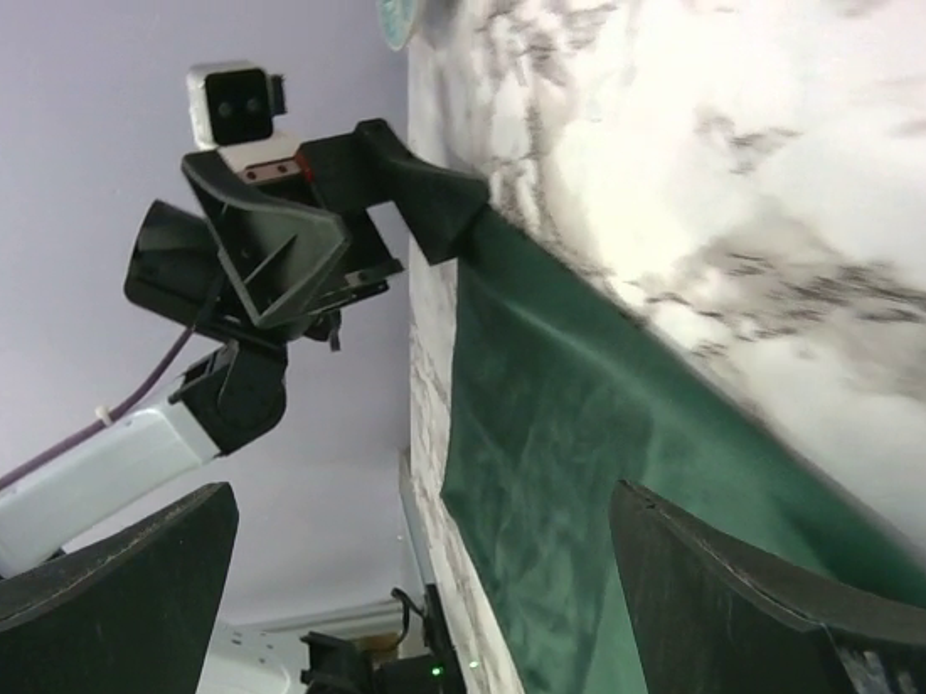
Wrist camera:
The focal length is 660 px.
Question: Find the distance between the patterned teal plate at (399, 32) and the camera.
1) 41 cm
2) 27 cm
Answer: 1)

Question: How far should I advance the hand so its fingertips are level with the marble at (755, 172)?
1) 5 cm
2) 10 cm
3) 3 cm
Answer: 1)

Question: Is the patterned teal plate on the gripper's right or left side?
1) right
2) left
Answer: 2)

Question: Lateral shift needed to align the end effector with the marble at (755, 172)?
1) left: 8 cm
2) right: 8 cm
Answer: 2)

